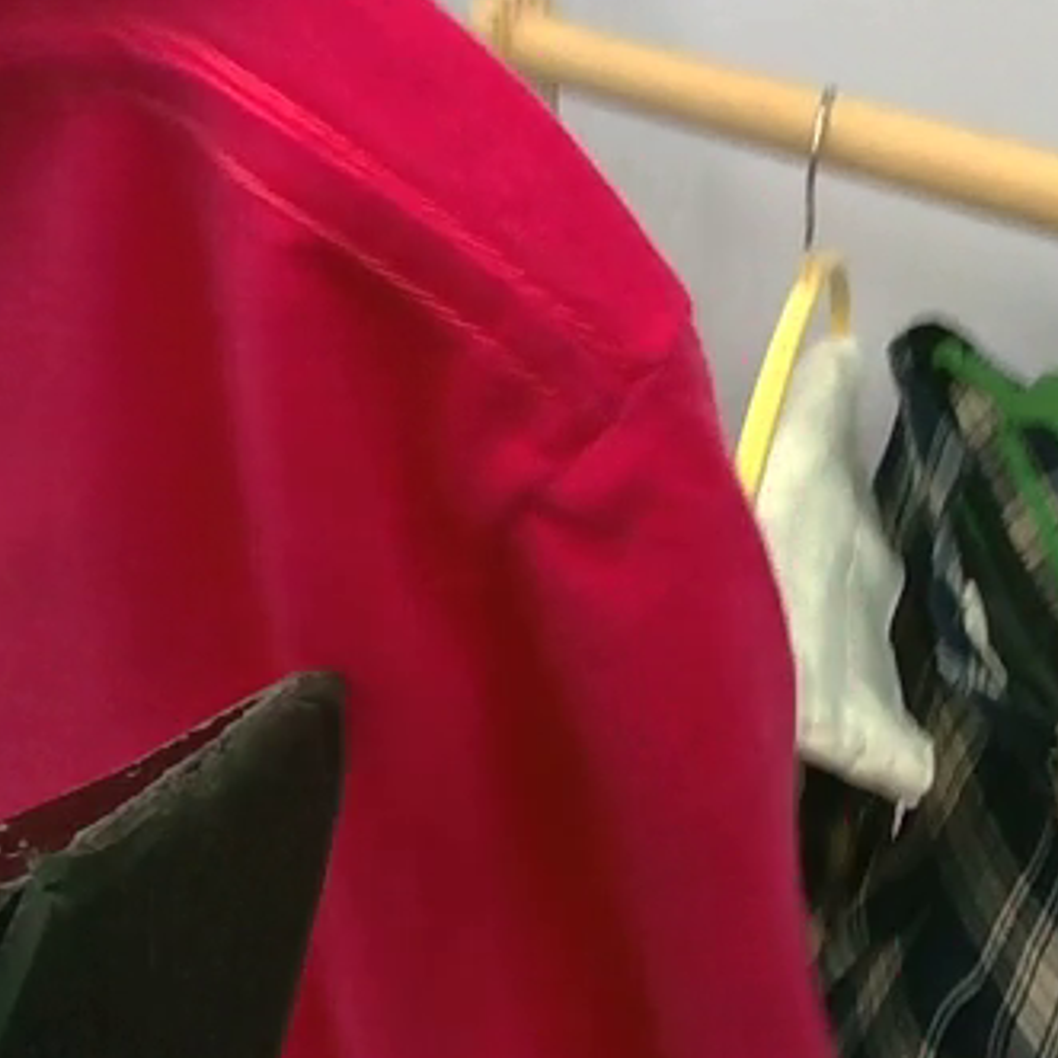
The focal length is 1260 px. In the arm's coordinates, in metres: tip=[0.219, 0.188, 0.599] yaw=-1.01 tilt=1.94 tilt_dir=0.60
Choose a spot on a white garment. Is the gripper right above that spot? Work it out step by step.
White garment: at (829, 548)
Where the gripper would land: (688, 694)
Error right in the image ≈ 0.068 m
Error up in the image ≈ 0.349 m
Image right, in the arm's axes = (cos(yaw), sin(yaw)) = (cos(-1.01), sin(-1.01)) = (0.532, -0.847)
Image up, in the arm's axes = (-sin(yaw), cos(yaw)) = (0.847, 0.532)
Move = error right × image right + error up × image up = 0.068 × (0.532, -0.847) + 0.349 × (0.847, 0.532) = (0.332, 0.128) m
Goal = tip + move = (0.219, 0.188) + (0.332, 0.128) = (0.551, 0.316) m
Distance to move = √(0.332² + 0.128²) = 0.356 m
Lined up (within 0.02 m)? 0.356 ≥ 0.02, so no
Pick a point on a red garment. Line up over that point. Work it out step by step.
Red garment: at (161, 334)
Where the gripper would land: (688, 694)
Error right in the image ≈ -0.071 m
Error up in the image ≈ 0.032 m
Image right, in the arm's axes = (cos(yaw), sin(yaw)) = (cos(-1.01), sin(-1.01)) = (0.532, -0.847)
Image up, in the arm's axes = (-sin(yaw), cos(yaw)) = (0.847, 0.532)
Move = error right × image right + error up × image up = -0.071 × (0.532, -0.847) + 0.032 × (0.847, 0.532) = (-0.011, 0.077) m
Goal = tip + move = (0.219, 0.188) + (-0.011, 0.077) = (0.208, 0.265) m
Distance to move = √((-0.011)² + 0.077²) = 0.078 m
Lined up already (within 0.02 m)? 0.078 ≥ 0.02, so no
